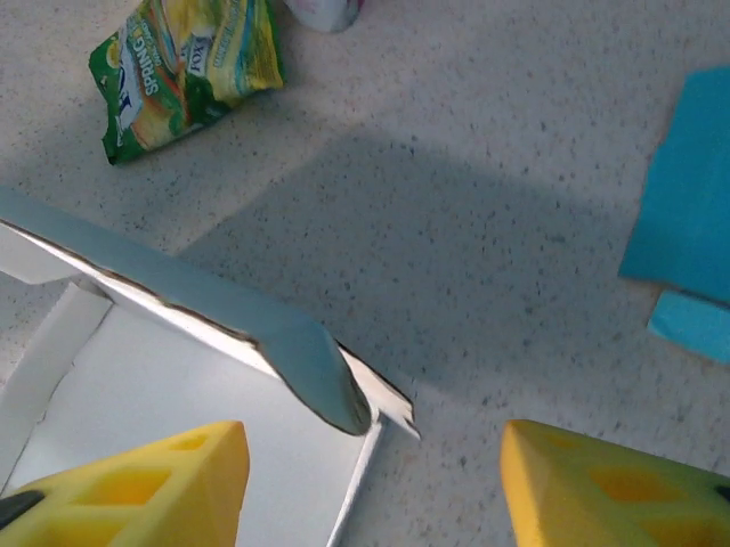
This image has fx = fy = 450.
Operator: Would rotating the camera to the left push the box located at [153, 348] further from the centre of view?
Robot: no
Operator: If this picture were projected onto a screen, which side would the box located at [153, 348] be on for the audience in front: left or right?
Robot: left
